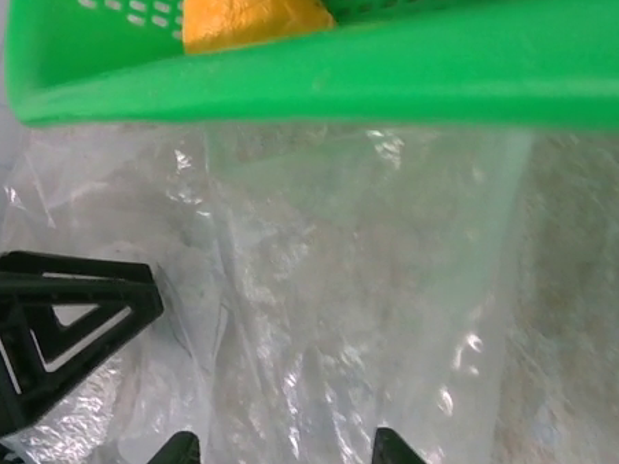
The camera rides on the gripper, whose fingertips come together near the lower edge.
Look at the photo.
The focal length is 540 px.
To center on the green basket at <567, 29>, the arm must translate right.
